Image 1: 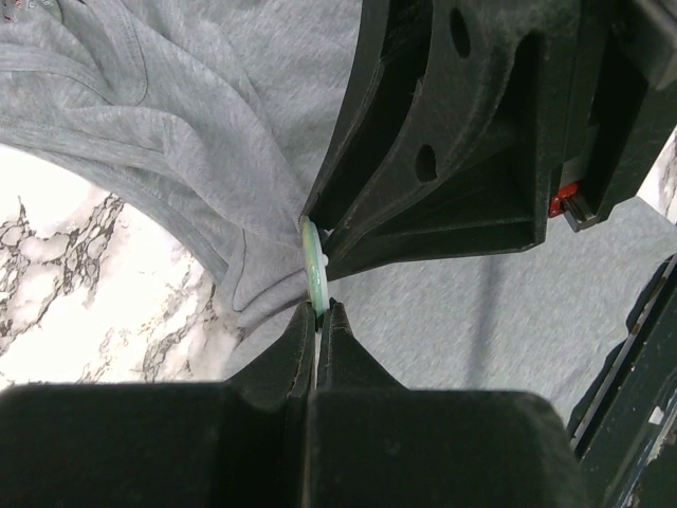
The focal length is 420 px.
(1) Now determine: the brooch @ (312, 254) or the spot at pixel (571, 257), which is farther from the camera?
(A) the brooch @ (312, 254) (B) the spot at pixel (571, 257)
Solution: (B) the spot at pixel (571, 257)
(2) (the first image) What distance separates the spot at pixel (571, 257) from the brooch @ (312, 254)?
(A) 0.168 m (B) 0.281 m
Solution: (B) 0.281 m
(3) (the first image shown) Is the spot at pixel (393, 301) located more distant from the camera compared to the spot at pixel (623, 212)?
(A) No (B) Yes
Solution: (A) No
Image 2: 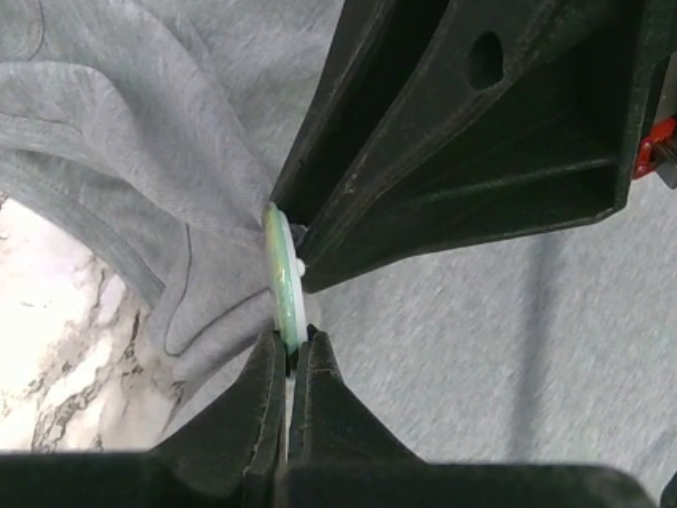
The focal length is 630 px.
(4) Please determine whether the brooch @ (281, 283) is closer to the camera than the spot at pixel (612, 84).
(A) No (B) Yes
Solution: (A) No
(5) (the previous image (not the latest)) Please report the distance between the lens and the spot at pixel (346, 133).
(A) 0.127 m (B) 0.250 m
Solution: (A) 0.127 m
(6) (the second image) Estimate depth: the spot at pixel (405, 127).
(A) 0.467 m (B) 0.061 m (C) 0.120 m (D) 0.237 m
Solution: (C) 0.120 m
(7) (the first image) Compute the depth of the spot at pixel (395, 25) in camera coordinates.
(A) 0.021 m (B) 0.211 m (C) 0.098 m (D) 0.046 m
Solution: (C) 0.098 m
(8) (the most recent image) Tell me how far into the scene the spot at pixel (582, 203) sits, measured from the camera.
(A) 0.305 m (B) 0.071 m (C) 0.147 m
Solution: (C) 0.147 m
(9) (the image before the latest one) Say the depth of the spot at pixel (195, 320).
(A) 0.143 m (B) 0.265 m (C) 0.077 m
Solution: (B) 0.265 m
